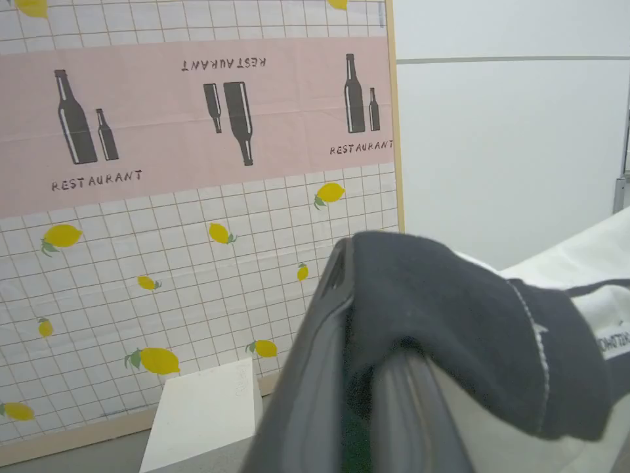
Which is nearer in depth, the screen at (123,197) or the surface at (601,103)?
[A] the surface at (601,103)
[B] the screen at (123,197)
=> [B]
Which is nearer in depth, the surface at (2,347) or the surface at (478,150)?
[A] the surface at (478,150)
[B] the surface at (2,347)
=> [B]
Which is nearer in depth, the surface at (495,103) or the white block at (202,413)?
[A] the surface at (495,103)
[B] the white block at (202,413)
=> [B]
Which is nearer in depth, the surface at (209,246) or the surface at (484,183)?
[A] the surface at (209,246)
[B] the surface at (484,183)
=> [A]
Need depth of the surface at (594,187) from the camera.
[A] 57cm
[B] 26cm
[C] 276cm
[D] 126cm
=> [D]
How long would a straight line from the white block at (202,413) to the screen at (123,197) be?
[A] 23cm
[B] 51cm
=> [B]
